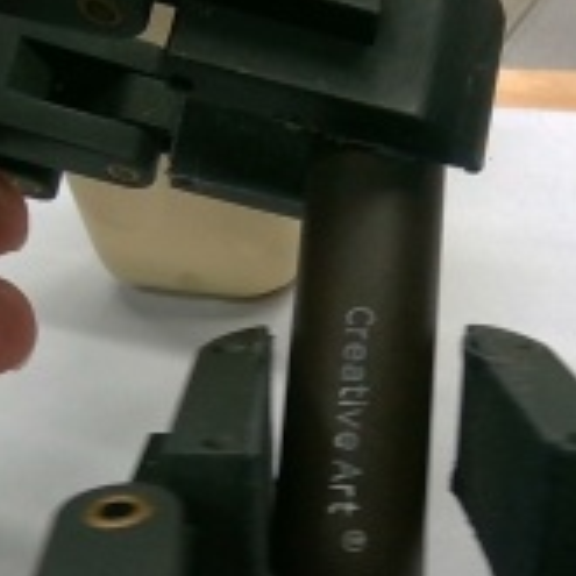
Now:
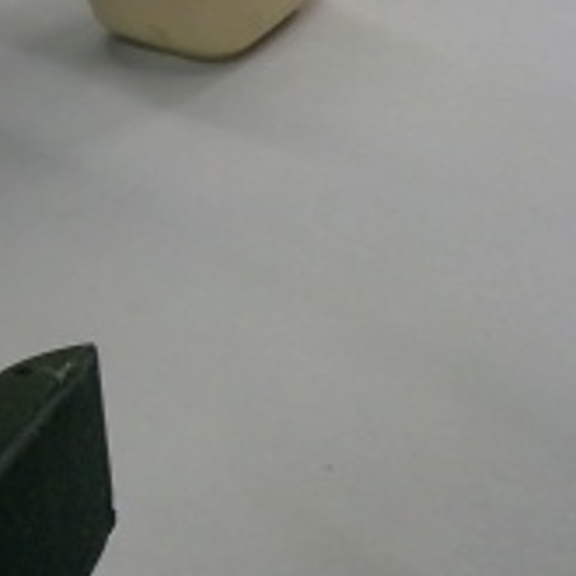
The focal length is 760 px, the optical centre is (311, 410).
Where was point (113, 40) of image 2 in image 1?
[126, 288]
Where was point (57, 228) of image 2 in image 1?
hidden
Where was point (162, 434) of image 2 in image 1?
out of view
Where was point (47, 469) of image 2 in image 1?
on the gripper
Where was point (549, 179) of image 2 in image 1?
out of view
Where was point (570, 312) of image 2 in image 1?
out of view
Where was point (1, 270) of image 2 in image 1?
out of view
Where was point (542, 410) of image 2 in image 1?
out of view
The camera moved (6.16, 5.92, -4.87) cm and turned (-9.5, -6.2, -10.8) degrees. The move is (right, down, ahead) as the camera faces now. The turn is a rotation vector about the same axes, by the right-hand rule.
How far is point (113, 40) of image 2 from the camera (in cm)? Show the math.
In image 1: (126, 288)
Lens distortion: small
With the camera's turn undone = (126, 288) rotated by (9.5, 6.2, 10.8) degrees = (243, 132)
Disparity in x = 243 − 113 = 130 px
Pixels from centre = 243 − 311 = -68 px
Depth = (focal length × move right − pixels from centre × move ahead) / disparity = (760 × 6.16 − (-68) × (-4.87)) / 130 = (4681.6 − 331.16) / 130 = 4350.44 / 130 = 33.5 cm
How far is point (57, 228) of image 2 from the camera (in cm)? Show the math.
In image 1: hidden, so can't triangulate
Depth ≈ 25.2 cm
